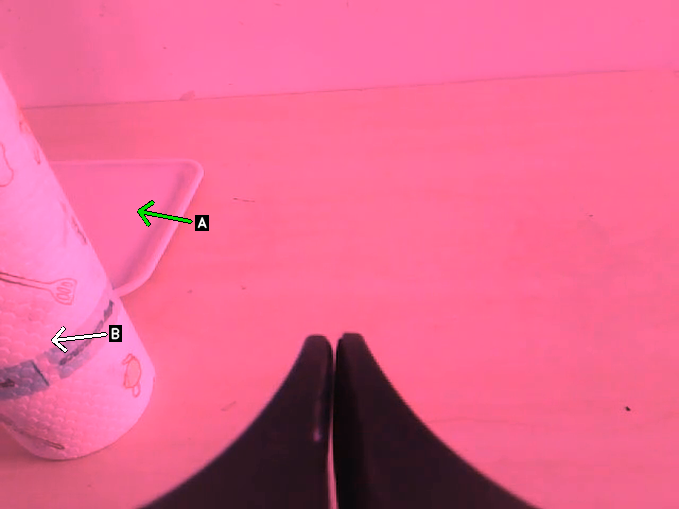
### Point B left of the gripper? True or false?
true

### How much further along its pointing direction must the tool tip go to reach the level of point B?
10.9 centimetres

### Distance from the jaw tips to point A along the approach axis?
34.1 centimetres

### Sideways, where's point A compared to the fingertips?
17.1 centimetres to the left

